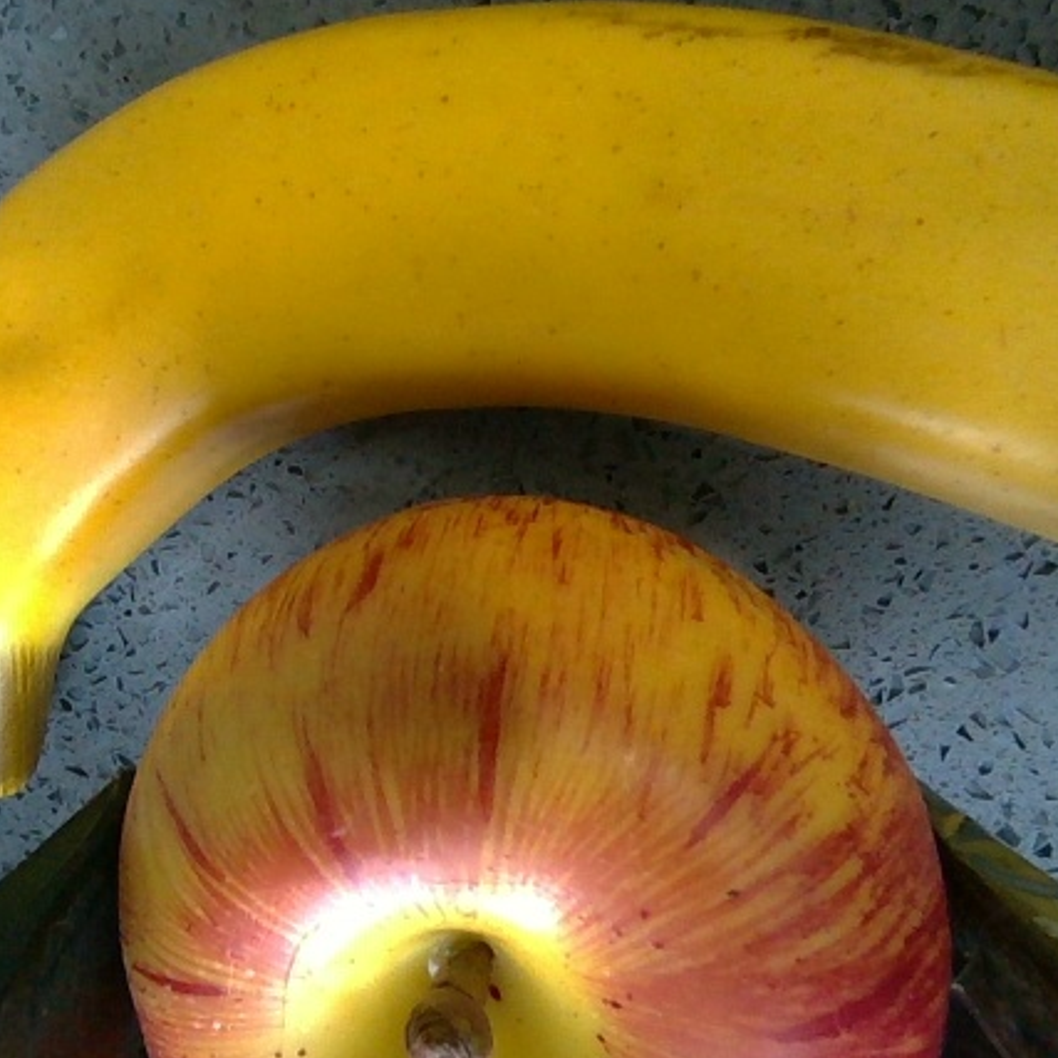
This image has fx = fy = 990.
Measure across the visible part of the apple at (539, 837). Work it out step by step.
Actual span ~ 6.3 cm
Opposite edges: (125, 837), (930, 837)
Apparent span = 930 - 125 = 805 px
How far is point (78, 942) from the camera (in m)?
0.073
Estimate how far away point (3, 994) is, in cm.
6.6
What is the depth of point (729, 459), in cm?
12.5
